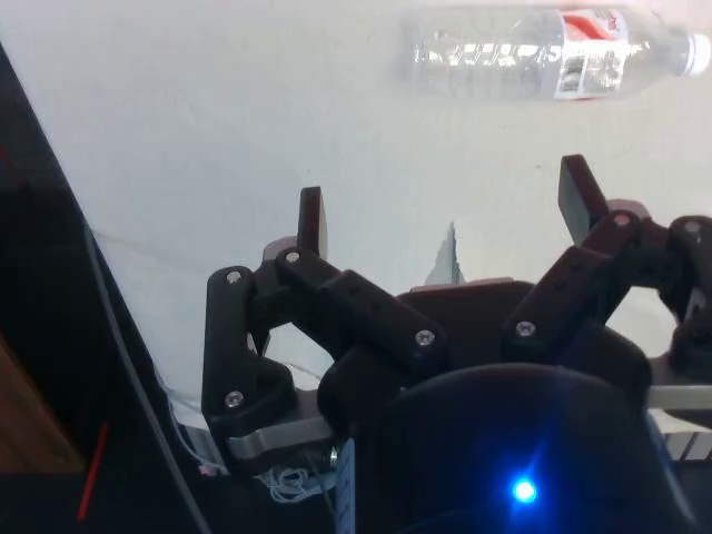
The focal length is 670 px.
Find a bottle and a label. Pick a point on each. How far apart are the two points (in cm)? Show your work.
Bottle: pixel (471, 52), depth ≈ 56.4 cm
Label: pixel (594, 52), depth ≈ 50.2 cm
Difference across the image ≈ 8.3 cm
Depth difference = 56.4 - 50.2 = 6.2 cm
Distance = √(difference across the image² + depth difference²) = √(8.3² + 6.2²) = 10.4 cm
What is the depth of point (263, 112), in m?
0.604
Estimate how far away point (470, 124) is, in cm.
61.2
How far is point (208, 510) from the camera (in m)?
1.095
